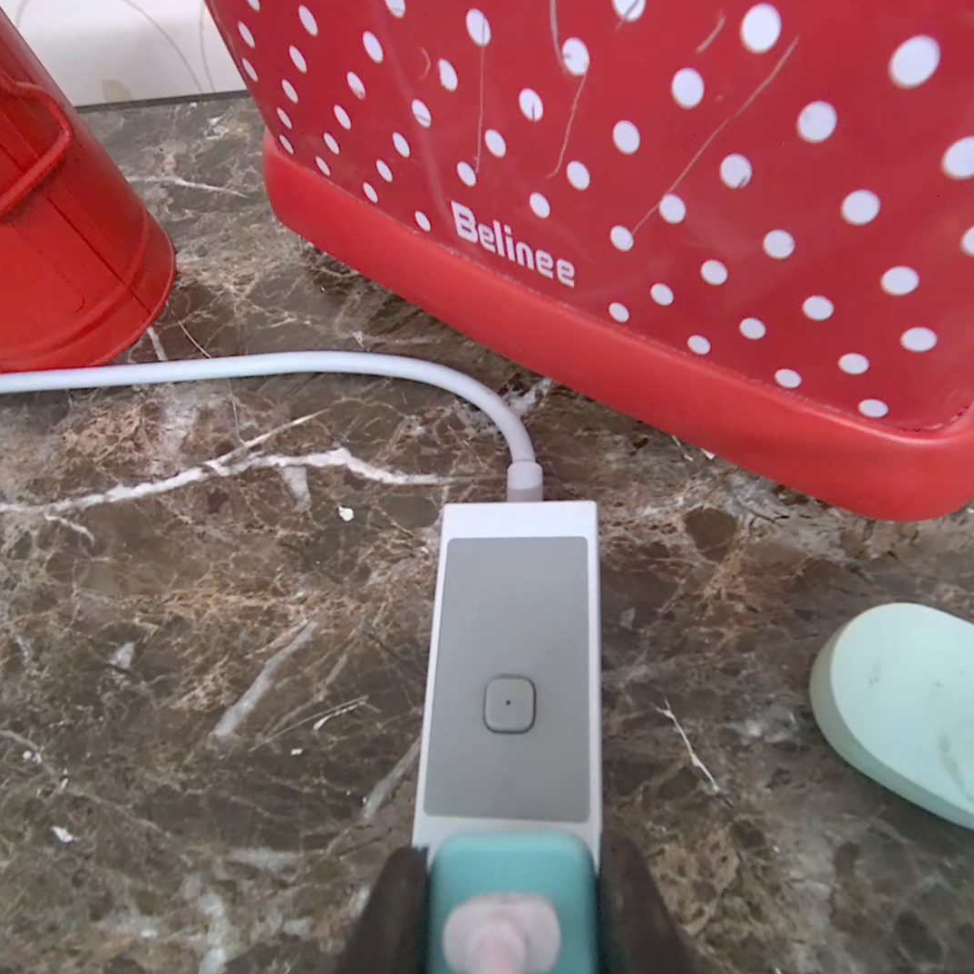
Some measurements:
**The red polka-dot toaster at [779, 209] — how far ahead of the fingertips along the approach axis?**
~2.9 inches

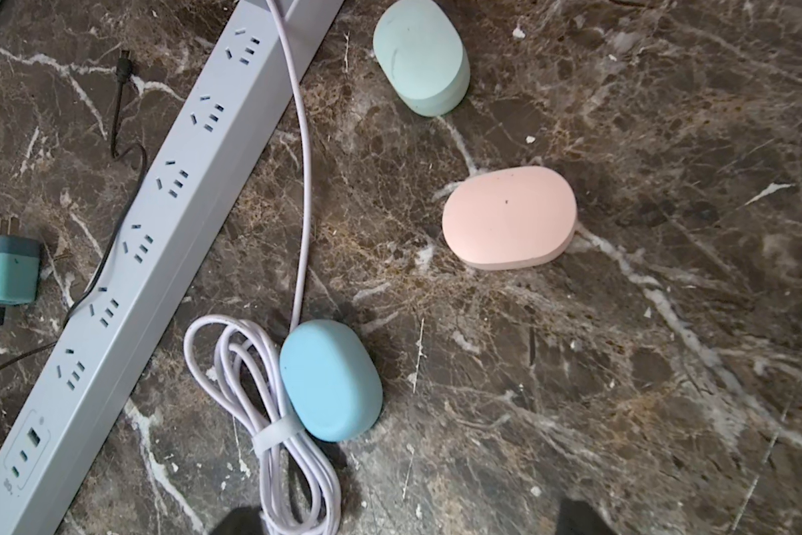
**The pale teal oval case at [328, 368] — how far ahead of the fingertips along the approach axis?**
~4.4 inches

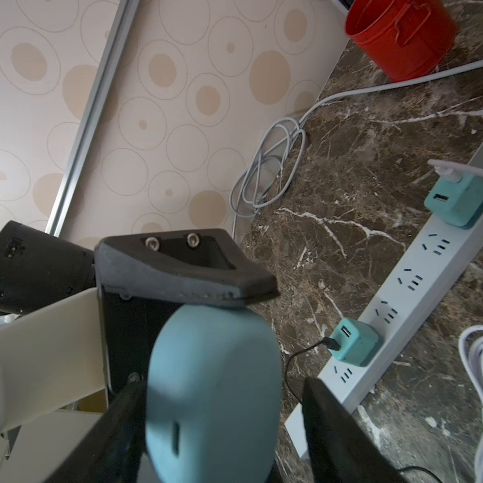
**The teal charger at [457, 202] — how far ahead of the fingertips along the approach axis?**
~6.6 inches

